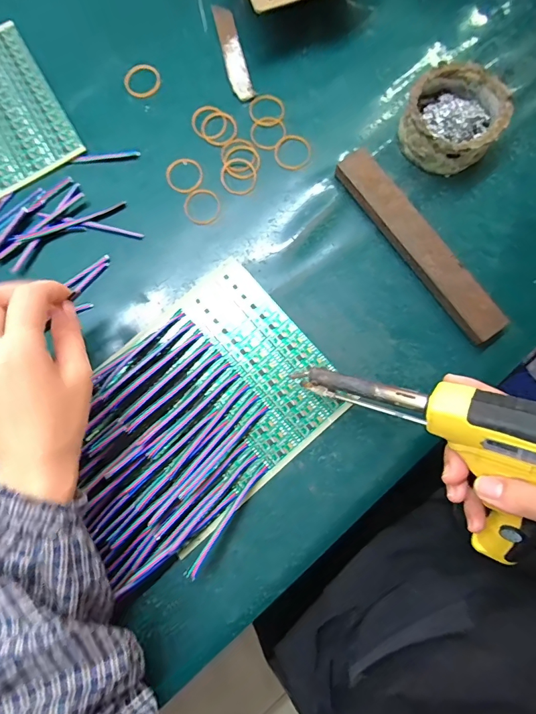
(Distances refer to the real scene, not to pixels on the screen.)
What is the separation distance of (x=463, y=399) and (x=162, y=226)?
285mm

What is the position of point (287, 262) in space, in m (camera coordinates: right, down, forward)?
(0.018, -0.084, 0.357)

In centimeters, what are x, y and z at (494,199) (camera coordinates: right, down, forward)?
(20.7, -14.4, 36.6)

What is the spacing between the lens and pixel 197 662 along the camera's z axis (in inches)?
12.28

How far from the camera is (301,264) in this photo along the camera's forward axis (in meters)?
0.357

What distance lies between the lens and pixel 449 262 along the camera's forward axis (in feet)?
1.102

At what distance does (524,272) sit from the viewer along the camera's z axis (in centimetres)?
35.1

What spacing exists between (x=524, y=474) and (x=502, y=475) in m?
0.012

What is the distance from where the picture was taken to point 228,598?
0.314m

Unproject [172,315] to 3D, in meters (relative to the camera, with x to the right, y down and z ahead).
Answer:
(-0.083, -0.037, 0.350)

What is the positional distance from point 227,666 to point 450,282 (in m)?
1.264

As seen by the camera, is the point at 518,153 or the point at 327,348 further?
the point at 518,153

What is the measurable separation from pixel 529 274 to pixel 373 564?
1.015 ft

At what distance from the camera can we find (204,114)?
1.255 ft

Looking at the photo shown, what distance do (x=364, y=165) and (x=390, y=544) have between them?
0.365 m

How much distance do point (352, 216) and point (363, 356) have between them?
0.425ft

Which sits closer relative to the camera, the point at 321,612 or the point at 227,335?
the point at 227,335

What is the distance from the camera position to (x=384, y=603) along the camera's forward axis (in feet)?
1.200

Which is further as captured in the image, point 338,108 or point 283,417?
point 338,108

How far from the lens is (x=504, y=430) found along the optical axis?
22.0 centimetres

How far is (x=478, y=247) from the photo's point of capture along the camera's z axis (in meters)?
0.357
